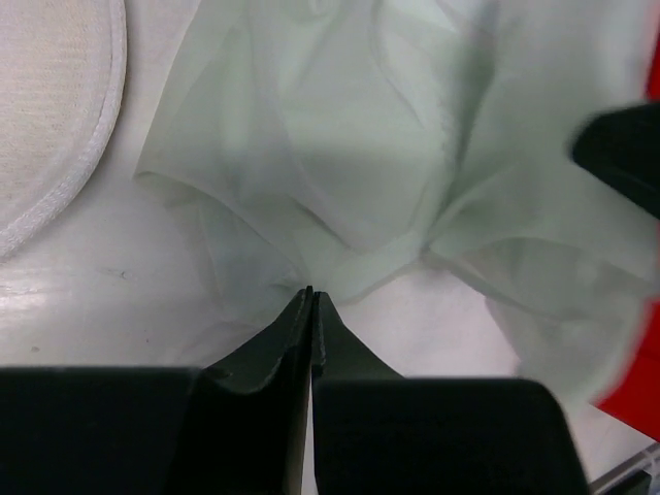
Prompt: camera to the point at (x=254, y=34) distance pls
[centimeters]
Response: 14.9

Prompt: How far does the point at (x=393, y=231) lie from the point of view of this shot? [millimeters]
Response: 200

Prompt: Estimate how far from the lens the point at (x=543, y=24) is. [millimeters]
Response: 227

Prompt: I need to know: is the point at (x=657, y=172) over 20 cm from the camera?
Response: no

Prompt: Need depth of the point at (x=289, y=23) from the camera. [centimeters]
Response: 15.4

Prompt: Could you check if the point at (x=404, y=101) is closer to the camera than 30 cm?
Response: yes

